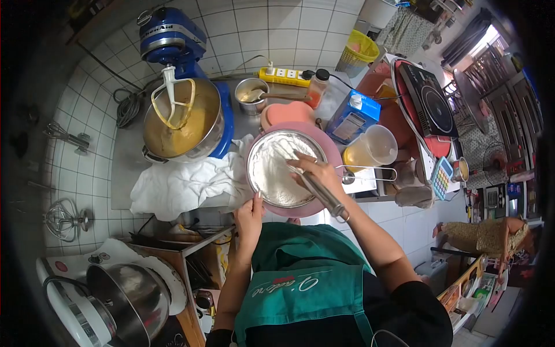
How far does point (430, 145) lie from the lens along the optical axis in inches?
20.69

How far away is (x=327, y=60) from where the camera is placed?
1.941 feet

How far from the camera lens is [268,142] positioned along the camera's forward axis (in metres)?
0.460

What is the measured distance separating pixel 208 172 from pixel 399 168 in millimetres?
906

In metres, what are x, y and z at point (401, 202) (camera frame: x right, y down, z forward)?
(0.532, 0.112, 0.625)

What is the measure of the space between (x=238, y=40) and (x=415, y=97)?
70.8 centimetres

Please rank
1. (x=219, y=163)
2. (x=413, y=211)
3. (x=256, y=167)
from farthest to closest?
(x=413, y=211), (x=219, y=163), (x=256, y=167)

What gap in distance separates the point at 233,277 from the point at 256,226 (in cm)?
12.9

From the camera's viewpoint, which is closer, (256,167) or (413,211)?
(256,167)

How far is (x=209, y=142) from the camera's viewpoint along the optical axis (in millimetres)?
433

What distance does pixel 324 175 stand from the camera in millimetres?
320

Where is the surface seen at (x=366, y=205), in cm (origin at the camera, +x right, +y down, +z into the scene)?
(70.5, 23.1, 128.4)

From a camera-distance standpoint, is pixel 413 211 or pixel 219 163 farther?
pixel 413 211

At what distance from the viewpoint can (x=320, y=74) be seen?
437 mm

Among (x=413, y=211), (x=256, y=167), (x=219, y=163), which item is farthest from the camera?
(x=413, y=211)

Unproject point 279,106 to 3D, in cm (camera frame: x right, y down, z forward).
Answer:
(0.5, -22.5, 54.1)

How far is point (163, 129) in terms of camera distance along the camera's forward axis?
438mm

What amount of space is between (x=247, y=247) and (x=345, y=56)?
1.536 meters

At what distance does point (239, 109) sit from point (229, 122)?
0.066 m

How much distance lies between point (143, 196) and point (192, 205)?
198 mm

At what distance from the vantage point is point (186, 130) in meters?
0.469

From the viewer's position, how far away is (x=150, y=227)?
0.782 meters
